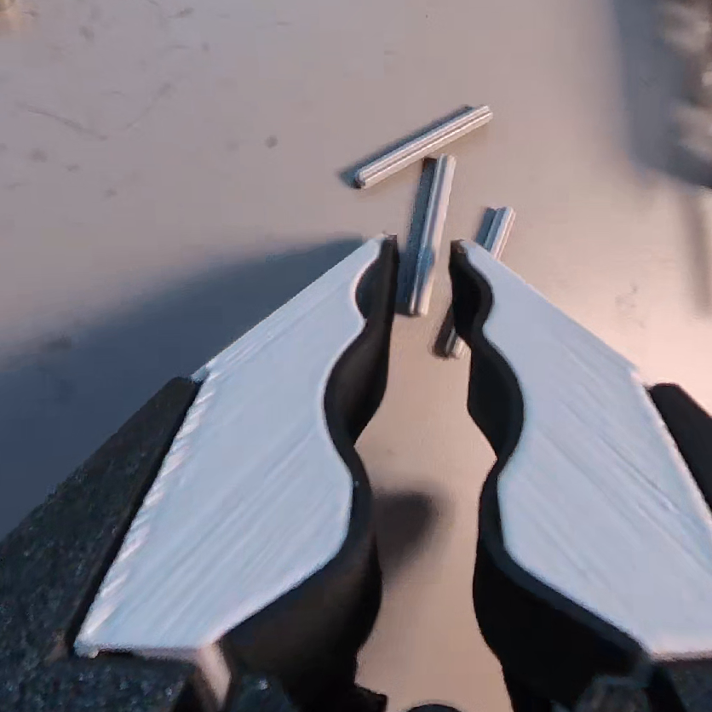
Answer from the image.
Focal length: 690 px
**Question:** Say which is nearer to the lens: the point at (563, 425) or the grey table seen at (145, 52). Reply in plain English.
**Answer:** Of the point at (563, 425) and the grey table seen at (145, 52), the lower depth value goes to the point at (563, 425).

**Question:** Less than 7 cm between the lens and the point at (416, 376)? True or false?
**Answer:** False

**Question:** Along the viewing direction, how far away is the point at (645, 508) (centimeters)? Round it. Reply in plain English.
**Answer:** The z-distance from the camera to the point at (645, 508) is 8 cm.

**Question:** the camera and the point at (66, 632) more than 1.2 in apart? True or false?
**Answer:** True

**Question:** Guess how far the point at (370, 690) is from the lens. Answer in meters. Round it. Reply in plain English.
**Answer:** From the viewpoint of this photo, the point at (370, 690) is 0.15 m away.

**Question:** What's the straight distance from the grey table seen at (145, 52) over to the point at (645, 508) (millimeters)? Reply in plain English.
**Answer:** The vector from the grey table seen at (145, 52) to the point at (645, 508) has a length of 131 mm.

